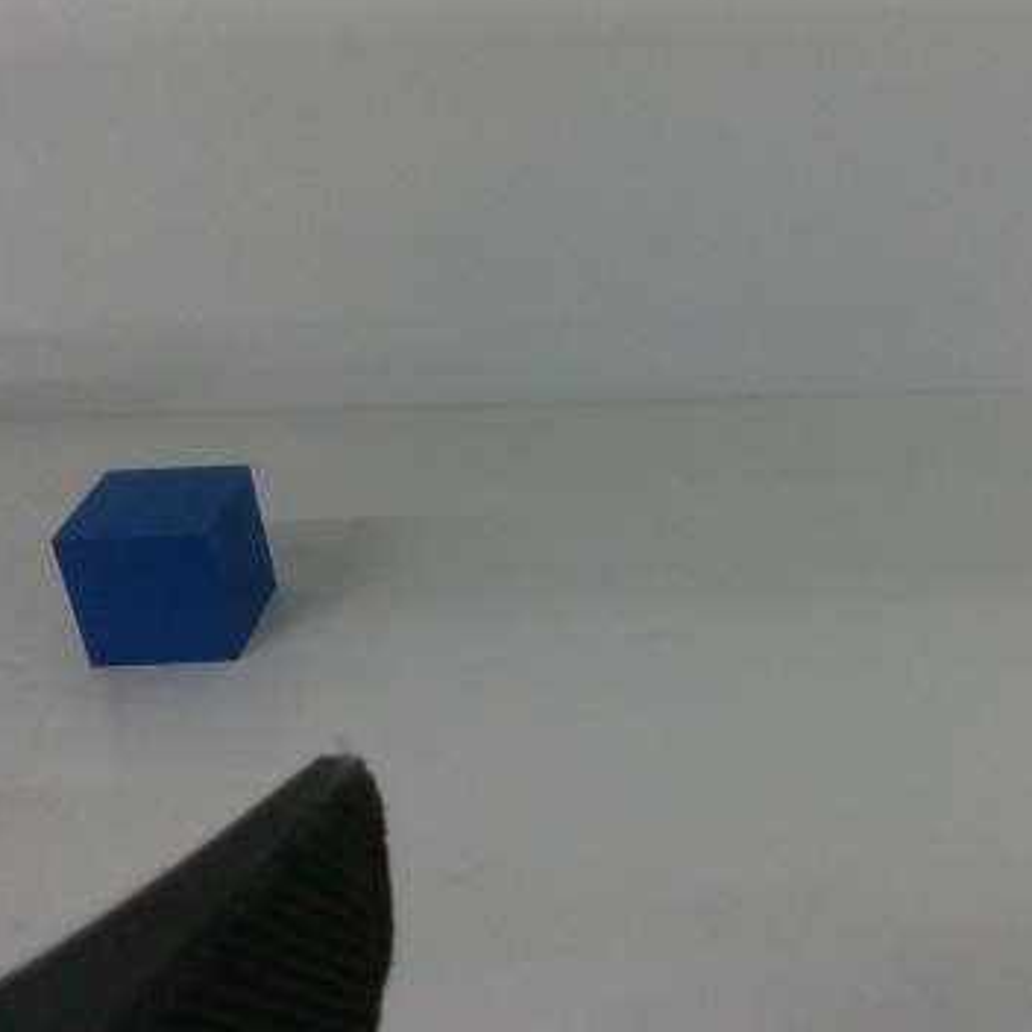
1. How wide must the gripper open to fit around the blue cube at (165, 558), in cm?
~7.0 cm.
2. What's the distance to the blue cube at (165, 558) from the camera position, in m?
~0.433 m.
